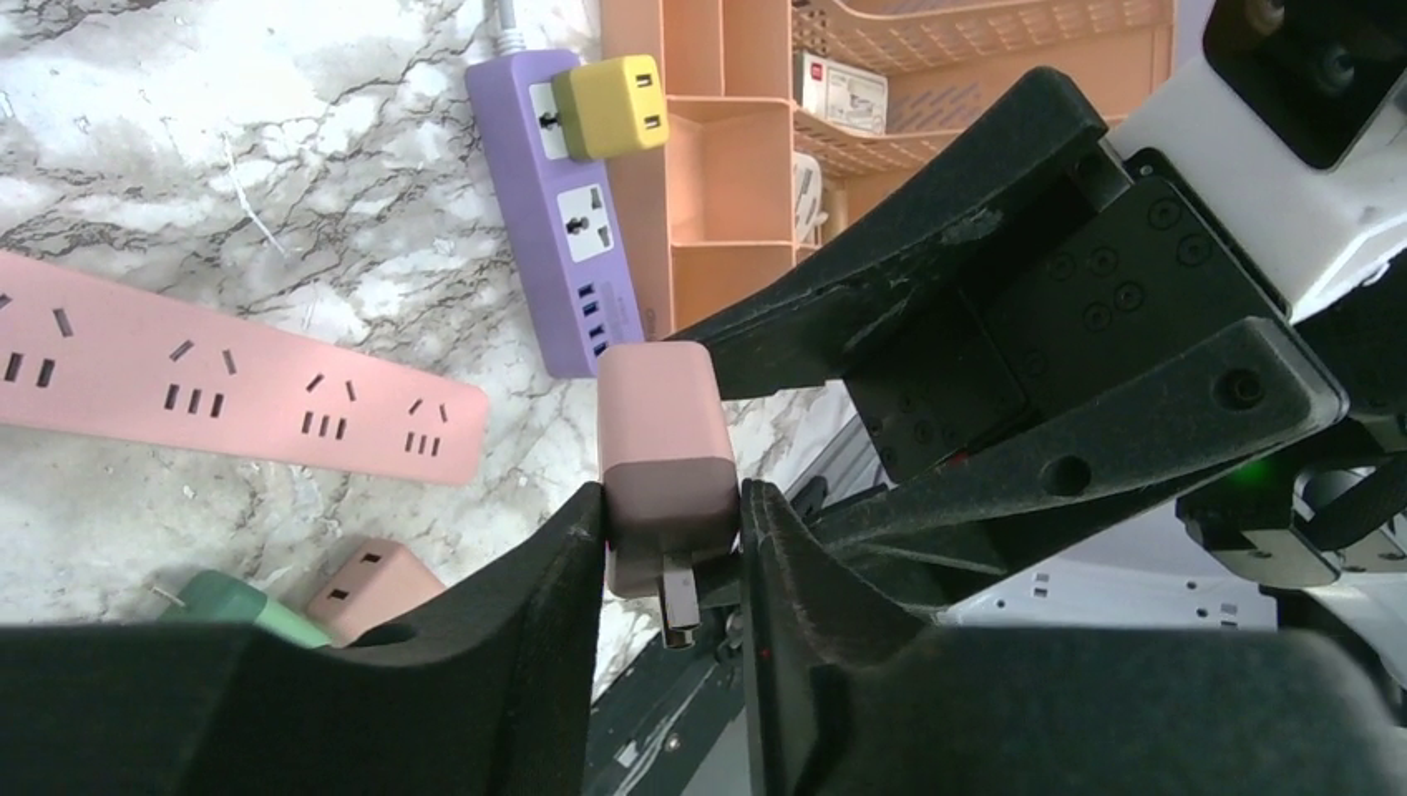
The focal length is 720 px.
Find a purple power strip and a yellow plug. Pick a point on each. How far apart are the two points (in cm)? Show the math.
Purple power strip: at (555, 189), depth ≈ 34.2 cm
Yellow plug: at (608, 92), depth ≈ 32.0 cm
Gap across the image ≈ 4.7 cm
Depth gap = 34.2 - 32.0 = 2.2 cm
Total distance = √(gap across the image² + depth gap²) = √(4.7² + 2.2²) = 5.2 cm
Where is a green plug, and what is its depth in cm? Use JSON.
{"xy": [218, 597], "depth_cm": 23.3}
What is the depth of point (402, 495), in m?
0.314
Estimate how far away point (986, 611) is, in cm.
46.8
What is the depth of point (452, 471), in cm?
30.4
